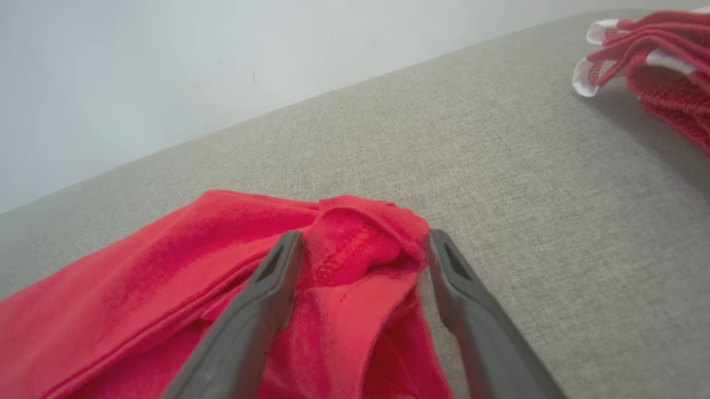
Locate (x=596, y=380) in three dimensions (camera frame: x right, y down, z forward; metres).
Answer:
(0.067, 0.051, 0.081)

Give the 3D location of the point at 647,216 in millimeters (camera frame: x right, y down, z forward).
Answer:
(109, 6, 107)

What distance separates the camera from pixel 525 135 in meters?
0.157

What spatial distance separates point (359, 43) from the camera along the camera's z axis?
41.4 cm

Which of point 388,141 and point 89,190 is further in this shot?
point 89,190

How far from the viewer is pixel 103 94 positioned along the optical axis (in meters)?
0.444

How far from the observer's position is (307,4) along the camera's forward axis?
1.263ft

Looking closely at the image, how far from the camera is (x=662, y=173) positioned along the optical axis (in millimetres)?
118

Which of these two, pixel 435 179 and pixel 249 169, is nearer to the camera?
pixel 435 179

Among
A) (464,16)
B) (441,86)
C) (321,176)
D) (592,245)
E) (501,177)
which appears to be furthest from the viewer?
(464,16)

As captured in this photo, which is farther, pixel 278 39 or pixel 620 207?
pixel 278 39

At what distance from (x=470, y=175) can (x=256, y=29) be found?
370 mm

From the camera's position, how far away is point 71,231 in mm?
212

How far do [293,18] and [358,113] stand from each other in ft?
0.816

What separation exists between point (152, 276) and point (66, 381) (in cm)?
4.4

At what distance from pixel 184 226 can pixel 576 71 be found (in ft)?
0.682

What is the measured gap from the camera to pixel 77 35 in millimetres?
397

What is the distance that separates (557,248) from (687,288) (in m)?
0.039

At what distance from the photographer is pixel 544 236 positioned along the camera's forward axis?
0.114 m

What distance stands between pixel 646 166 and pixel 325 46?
38.3cm

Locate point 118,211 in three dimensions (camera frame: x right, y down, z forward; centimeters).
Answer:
(-15.5, 0.8, 21.2)

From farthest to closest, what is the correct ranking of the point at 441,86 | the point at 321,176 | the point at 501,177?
1. the point at 441,86
2. the point at 321,176
3. the point at 501,177

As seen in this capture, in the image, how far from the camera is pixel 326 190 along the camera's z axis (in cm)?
16.8
